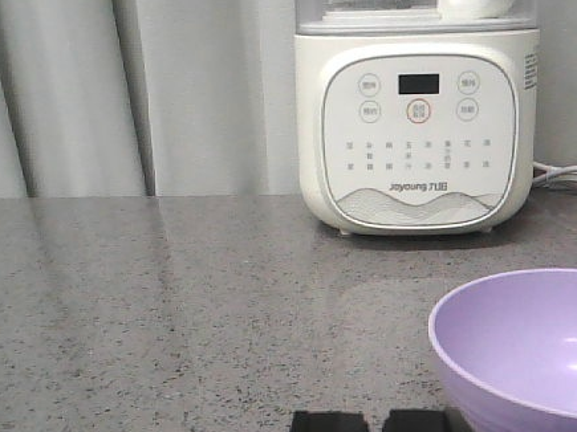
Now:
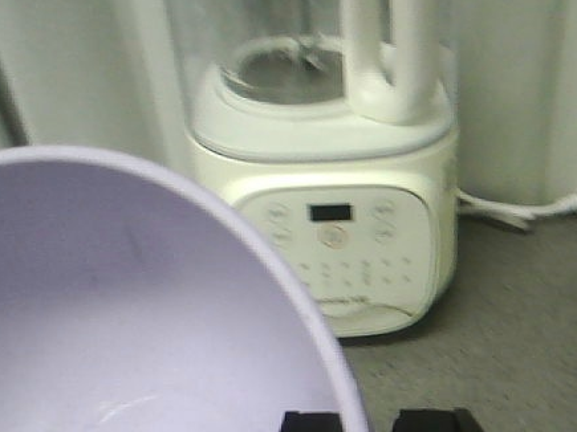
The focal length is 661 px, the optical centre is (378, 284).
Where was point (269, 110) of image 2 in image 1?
[367, 9]
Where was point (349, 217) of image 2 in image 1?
[436, 90]
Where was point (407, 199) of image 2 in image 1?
[492, 72]
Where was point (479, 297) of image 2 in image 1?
[555, 227]
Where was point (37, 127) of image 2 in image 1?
[156, 80]
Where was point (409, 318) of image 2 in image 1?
[485, 211]
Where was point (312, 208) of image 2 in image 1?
[402, 78]
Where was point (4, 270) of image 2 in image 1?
out of view
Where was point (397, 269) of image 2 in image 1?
[478, 153]
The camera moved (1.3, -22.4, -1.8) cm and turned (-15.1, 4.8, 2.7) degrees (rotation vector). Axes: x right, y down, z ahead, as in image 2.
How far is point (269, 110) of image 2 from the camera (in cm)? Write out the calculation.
Match in image 1: (367, 9)
Lens distortion: small
Corrected for the turn = (367, 9) rotated by (15.1, -4.8, -2.7) degrees = (285, -227)
Shift in y = -227 - 110 = -337 px
Pixels from centre = -227 - 284 = -511 px
Depth = (focal length * move down - pixels from centre * move ahead) / shift = (661 * (-22.4) - (-511) * (-1.8)) / (-337) = (-14806.4 - 919.8) / (-337) = -15726.2 / (-337) = 46.7 cm
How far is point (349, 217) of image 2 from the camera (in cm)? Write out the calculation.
Match in image 1: (436, 90)
Lens distortion: small
Corrected for the turn = (436, 90) rotated by (15.1, -4.8, -2.7) degrees = (369, -121)
Shift in y = -121 - 217 = -338 px
Pixels from centre = -121 - 284 = -405 px
Depth = (focal length * move down - pixels from centre * move ahead) / shift = (661 * (-22.4) - (-405) * (-1.8)) / (-338) = (-14806.4 - 729) / (-338) = -15535.4 / (-338) = 46.0 cm
